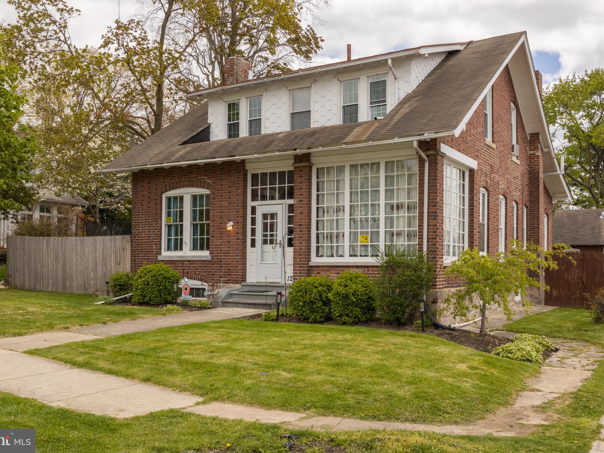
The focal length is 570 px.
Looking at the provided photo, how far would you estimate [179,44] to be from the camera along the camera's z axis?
2697 cm

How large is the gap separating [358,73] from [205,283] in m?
7.09

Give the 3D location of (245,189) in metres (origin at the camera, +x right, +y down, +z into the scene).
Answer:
(-1.54, -1.00, 15.63)

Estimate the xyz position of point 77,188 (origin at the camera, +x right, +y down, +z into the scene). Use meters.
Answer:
(-11.57, -1.97, 29.35)

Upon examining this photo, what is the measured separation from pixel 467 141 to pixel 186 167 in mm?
7904

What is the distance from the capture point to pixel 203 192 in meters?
16.4

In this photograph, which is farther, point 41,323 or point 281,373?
point 41,323

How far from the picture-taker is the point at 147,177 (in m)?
17.5

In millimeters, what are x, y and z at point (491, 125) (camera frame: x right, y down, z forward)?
(5432, -2894, 16284)

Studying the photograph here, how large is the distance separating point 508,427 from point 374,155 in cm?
826

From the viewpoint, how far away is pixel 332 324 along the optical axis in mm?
12055

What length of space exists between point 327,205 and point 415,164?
245cm

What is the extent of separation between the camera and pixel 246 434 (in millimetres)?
5086

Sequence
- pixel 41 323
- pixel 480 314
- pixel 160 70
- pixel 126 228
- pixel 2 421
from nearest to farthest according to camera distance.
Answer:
pixel 2 421 < pixel 41 323 < pixel 480 314 < pixel 160 70 < pixel 126 228

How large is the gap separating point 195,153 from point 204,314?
506 centimetres

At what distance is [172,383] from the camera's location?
701 cm

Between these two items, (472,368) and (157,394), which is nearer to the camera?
(157,394)

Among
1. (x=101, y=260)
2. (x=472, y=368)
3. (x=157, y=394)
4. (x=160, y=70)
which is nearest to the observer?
(x=157, y=394)

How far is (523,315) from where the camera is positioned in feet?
53.1

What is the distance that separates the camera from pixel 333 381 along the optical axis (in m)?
7.11

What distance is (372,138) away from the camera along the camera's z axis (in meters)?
12.6

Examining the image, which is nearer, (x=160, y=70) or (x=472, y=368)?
(x=472, y=368)

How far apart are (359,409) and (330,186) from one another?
8.49m
